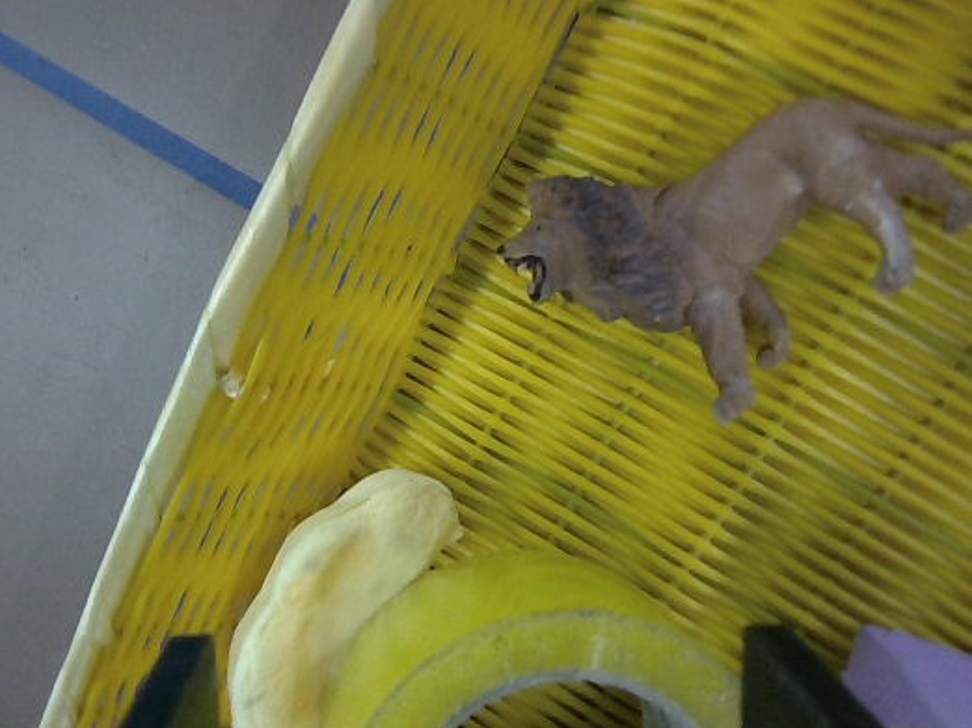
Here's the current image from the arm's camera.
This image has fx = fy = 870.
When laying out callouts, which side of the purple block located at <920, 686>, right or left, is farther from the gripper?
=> Right.
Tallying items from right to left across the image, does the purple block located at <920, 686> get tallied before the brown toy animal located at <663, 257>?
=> Yes.
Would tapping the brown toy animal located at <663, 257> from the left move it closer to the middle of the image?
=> No.
